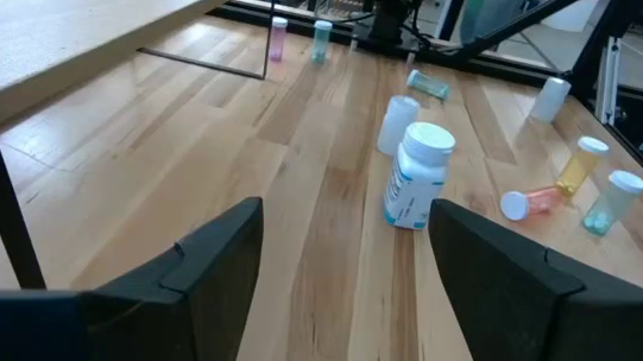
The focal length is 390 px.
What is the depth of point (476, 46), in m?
0.69
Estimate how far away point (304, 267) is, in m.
0.28
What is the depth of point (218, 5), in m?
0.31
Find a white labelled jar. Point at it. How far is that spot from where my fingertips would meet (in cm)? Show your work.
Where the fingertips would meet: pixel (354, 218), depth ≈ 11.0 cm
White labelled jar: pixel (417, 176), depth ≈ 30.1 cm
Ahead = object depth - fingertip depth = 30.1 - 11.0 = 19.1 cm
Right of the fingertips ≈ 6.7 cm
Down from the fingertips ≈ 0.1 cm
Distance = sqrt(ahead^2 + right^2 + down^2) = sqrt(19.1^2 + 6.7^2 + 0.1^2) = 20.2 cm
